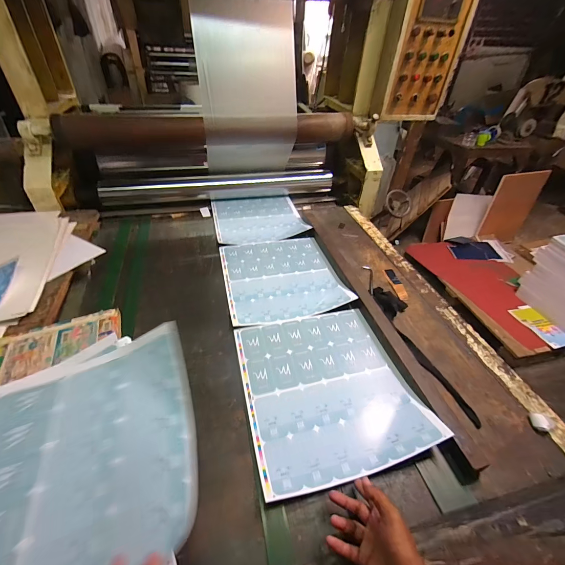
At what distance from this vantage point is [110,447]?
406 millimetres

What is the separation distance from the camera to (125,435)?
415 mm

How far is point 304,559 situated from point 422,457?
0.276m

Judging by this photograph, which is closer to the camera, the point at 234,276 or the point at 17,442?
the point at 17,442

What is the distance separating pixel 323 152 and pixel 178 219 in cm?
76.3

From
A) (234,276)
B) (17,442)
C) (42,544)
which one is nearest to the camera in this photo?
(42,544)

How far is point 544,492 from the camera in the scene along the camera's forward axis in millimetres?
522

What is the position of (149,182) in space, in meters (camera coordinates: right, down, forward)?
(-0.585, -0.440, 1.295)

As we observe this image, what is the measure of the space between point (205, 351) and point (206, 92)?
889 millimetres

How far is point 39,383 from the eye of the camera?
1.596ft

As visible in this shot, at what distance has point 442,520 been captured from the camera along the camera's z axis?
18.88 inches

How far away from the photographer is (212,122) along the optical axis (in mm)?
1068

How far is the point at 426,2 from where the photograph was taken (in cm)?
106.5

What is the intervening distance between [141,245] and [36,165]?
416mm

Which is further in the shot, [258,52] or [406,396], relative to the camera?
[258,52]

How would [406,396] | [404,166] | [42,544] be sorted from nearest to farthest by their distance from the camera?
[42,544] → [406,396] → [404,166]

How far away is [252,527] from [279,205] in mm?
1129

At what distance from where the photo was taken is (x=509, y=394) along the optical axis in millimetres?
676

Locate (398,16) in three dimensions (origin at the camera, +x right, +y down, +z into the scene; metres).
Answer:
(0.428, -0.978, 1.083)

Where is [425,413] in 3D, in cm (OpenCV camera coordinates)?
(29.0, 26.6, 59.7)

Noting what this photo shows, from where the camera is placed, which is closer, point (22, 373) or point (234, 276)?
point (22, 373)

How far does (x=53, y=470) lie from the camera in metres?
0.393

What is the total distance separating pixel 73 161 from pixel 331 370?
119.4cm
